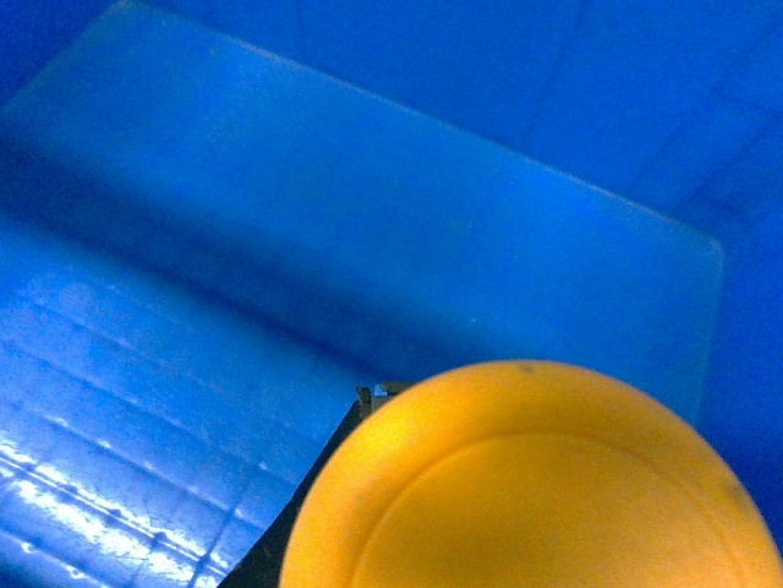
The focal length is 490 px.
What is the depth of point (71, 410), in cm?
22.0
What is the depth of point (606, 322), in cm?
25.3
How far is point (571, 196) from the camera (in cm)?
27.7
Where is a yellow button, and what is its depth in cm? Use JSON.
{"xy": [538, 484], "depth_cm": 6.8}
